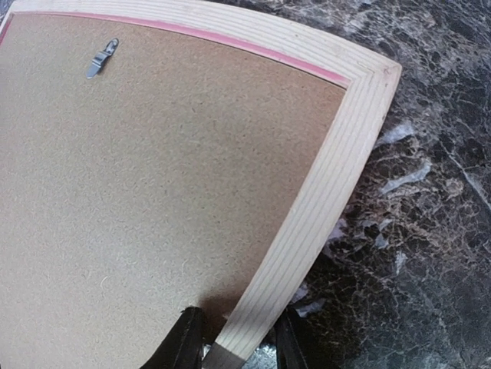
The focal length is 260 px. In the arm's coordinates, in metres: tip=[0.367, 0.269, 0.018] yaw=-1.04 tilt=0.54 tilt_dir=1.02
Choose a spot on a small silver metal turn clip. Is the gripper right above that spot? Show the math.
Small silver metal turn clip: pixel (103, 55)
Going straight down, the gripper lands at: (239, 318)
Offset right in the picture: about -0.076 m
Offset up in the picture: about 0.121 m
Picture right, in the arm's axes = (cos(yaw), sin(yaw)) = (cos(-1.04), sin(-1.04)) = (0.506, -0.862)
Picture up, in the arm's axes = (-sin(yaw), cos(yaw)) = (0.862, 0.506)
Move = offset right * picture right + offset up * picture up = -0.076 * (0.506, -0.862) + 0.121 * (0.862, 0.506) = (0.066, 0.127) m
New position = tip + move = (0.367, 0.269) + (0.066, 0.127) = (0.433, 0.396) m
Distance to move = sqrt(0.066^2 + 0.127^2) = 0.143 m
Lined up (within 0.02 m)? 0.143 >= 0.02, so no
